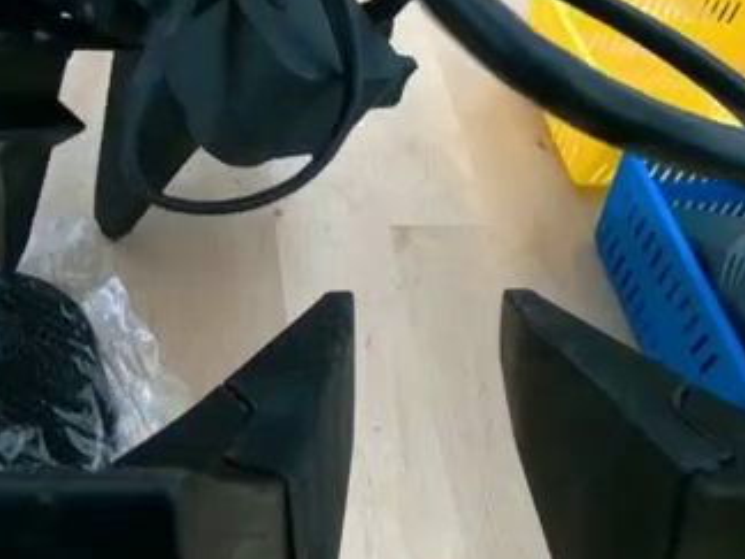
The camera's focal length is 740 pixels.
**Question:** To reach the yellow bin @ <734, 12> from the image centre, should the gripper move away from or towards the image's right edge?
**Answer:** Towards.

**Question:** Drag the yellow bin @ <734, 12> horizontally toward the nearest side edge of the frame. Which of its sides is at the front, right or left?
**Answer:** Right.

